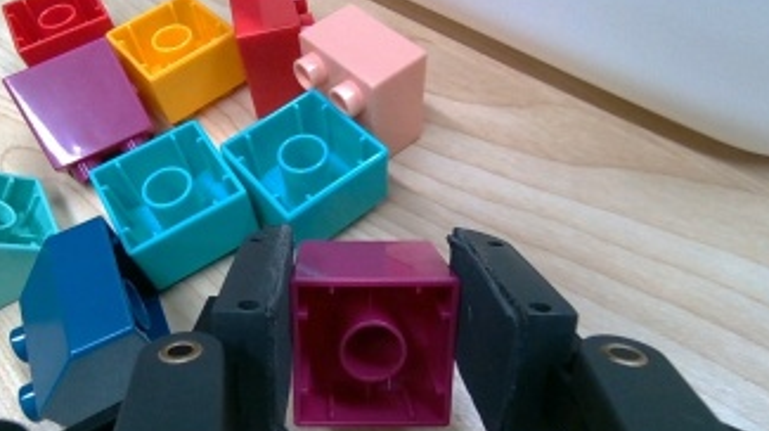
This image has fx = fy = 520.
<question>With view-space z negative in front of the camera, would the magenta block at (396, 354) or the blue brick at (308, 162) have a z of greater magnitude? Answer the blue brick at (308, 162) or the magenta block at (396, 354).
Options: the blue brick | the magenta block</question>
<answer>the blue brick</answer>
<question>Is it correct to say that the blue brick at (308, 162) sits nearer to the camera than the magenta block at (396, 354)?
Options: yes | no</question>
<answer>no</answer>
